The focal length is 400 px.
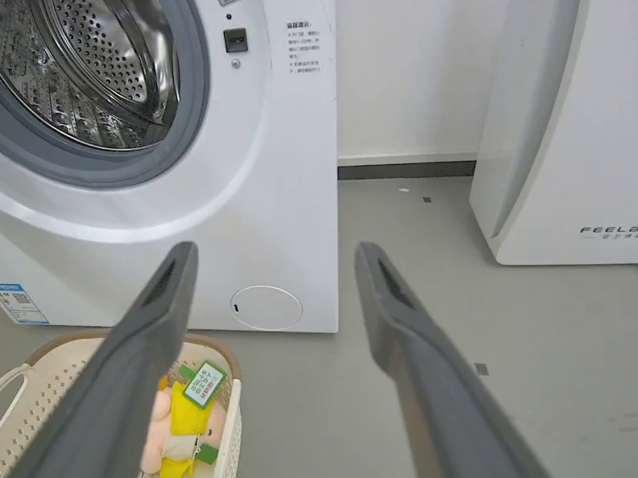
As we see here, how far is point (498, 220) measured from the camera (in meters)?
0.767

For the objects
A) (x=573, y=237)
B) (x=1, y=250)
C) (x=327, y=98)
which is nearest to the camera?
(x=327, y=98)

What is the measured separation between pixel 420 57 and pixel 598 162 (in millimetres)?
408

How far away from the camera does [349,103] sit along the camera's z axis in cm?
92.1

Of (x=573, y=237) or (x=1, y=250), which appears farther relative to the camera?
(x=573, y=237)

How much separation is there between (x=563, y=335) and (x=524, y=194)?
0.236 metres

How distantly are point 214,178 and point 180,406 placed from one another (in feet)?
0.957

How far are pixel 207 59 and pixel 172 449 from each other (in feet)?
1.516

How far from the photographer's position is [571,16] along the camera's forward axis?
527mm

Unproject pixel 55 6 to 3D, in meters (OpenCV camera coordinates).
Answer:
(-0.478, -0.425, 0.648)

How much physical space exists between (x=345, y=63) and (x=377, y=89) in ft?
0.309

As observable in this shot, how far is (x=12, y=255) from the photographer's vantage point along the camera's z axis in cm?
56.1

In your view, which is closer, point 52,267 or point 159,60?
point 52,267

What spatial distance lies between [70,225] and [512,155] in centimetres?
70.1

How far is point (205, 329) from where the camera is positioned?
0.680m

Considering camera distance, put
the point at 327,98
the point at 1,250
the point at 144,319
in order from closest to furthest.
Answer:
the point at 144,319, the point at 327,98, the point at 1,250

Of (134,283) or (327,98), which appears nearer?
(327,98)

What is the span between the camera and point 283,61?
37.9cm

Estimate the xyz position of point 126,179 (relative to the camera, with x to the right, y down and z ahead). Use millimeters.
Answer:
(-251, -78, 490)

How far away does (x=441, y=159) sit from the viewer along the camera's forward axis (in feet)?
3.317

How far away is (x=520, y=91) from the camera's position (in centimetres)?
64.5

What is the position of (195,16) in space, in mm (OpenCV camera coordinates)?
(-121, -220, 371)

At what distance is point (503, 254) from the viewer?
0.772 meters
